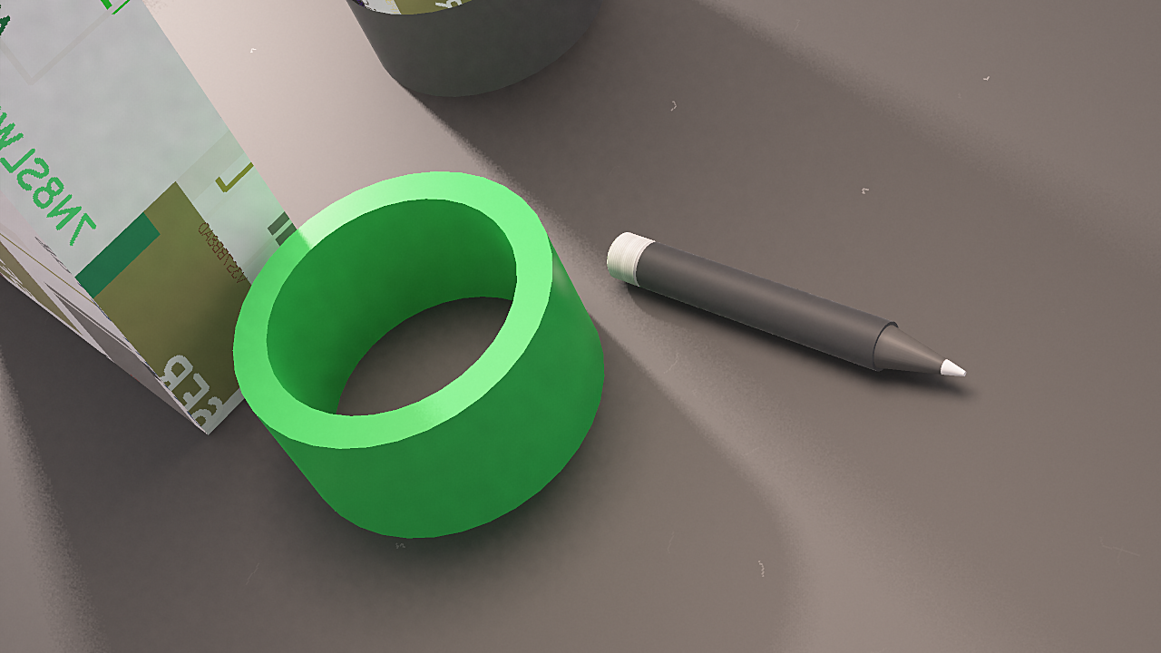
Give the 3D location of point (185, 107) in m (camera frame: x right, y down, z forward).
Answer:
(-0.111, -0.062, 0.517)

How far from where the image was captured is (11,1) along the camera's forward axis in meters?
0.465

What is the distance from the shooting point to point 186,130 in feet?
1.709

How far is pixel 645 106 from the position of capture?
0.603 m

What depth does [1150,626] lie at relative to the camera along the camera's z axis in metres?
0.444

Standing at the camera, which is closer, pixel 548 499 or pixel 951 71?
pixel 548 499

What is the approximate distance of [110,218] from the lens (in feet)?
1.689

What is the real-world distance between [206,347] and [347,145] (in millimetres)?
109

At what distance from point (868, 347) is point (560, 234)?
0.396 feet

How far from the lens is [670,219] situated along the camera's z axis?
57.0 cm

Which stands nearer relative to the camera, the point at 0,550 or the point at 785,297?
the point at 785,297

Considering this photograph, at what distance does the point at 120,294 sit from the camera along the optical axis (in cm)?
52.8

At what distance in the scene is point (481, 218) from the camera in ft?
1.751

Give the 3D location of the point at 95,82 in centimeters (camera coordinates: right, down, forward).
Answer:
(-13.0, -6.5, 49.3)

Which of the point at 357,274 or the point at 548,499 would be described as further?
the point at 357,274

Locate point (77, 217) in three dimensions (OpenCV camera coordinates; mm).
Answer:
(-138, -30, 507)

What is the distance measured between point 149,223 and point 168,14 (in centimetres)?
21.5

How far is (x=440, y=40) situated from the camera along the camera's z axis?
613 mm

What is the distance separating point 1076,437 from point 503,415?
0.496 feet

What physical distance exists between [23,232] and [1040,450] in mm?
286
